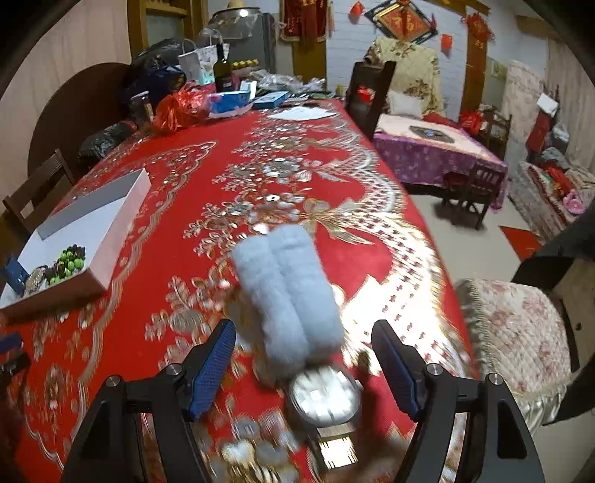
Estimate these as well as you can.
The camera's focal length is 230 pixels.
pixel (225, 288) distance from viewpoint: 16.3 cm
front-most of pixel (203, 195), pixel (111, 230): pixel (111, 230)
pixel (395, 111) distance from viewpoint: 192.0 cm
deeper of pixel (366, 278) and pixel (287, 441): pixel (366, 278)
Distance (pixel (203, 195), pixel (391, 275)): 22.4 cm
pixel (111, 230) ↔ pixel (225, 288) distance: 15.1 cm
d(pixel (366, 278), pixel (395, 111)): 261.5 cm
